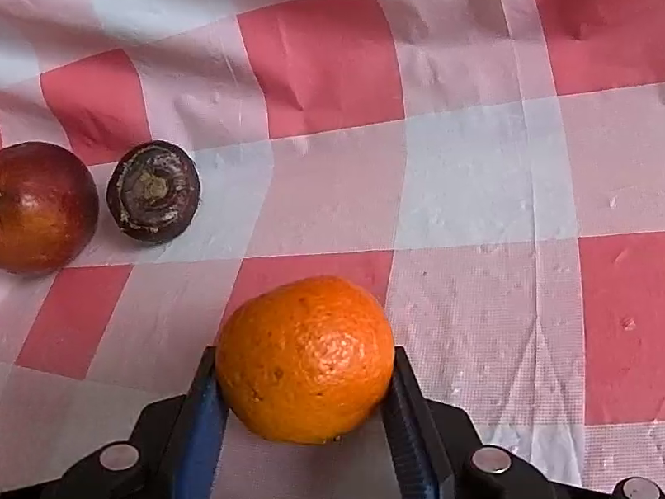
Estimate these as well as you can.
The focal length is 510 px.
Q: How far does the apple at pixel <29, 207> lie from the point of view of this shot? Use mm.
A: Approximately 193 mm
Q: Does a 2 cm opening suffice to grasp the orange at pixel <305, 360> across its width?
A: No
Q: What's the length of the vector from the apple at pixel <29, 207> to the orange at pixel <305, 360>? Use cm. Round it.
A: Approximately 16 cm
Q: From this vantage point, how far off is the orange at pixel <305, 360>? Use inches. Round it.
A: Approximately 4 in
